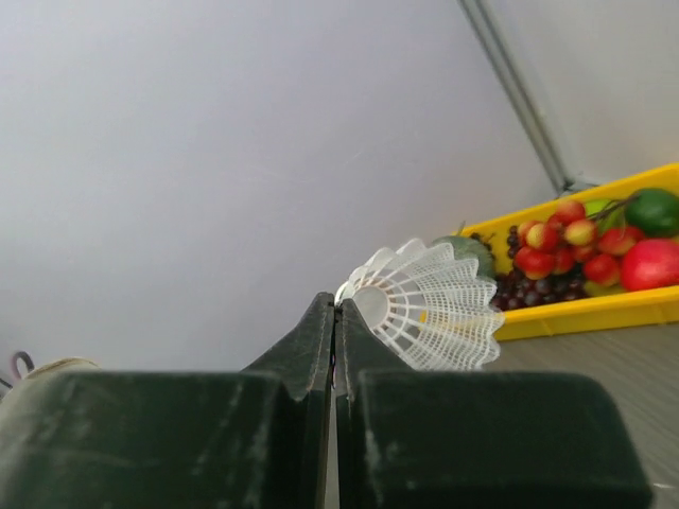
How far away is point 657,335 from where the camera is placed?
47.3 cm

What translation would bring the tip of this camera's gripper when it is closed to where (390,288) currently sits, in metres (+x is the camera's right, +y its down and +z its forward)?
(0.024, -0.003, 0.025)

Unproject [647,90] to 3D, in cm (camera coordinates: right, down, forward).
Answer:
(41.0, -21.9, 54.9)

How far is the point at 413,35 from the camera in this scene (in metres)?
0.688

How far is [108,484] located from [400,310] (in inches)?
5.88

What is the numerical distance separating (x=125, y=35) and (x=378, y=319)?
636mm

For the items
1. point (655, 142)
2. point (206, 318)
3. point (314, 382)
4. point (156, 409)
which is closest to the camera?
point (156, 409)

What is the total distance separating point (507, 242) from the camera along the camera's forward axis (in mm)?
686

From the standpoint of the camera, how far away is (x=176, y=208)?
0.685 m

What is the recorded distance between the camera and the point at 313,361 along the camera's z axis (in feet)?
0.281

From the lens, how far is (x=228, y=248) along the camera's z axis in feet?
2.385

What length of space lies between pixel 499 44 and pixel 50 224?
79.5cm

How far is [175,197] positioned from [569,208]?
0.591 metres

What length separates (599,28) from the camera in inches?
21.61

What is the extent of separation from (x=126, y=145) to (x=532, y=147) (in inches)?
28.55

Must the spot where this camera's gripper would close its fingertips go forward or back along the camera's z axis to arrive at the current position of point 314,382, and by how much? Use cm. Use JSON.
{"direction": "back", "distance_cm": 7.6}

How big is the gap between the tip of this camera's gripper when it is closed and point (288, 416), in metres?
0.104

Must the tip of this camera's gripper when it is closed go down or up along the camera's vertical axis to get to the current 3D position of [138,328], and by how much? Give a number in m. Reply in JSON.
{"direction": "down", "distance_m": 0.114}

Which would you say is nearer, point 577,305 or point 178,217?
point 577,305

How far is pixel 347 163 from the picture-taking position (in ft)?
2.396

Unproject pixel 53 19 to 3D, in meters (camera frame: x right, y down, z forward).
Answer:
(-0.398, -0.325, 0.570)

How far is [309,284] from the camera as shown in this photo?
2.570 feet

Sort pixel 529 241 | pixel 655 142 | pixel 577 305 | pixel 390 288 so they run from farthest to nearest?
pixel 655 142
pixel 529 241
pixel 577 305
pixel 390 288

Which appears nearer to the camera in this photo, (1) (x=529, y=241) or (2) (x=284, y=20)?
(1) (x=529, y=241)

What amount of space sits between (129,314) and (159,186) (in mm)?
235

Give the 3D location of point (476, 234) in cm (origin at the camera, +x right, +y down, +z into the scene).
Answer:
(24.7, -3.5, 75.6)

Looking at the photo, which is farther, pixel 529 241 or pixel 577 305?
pixel 529 241
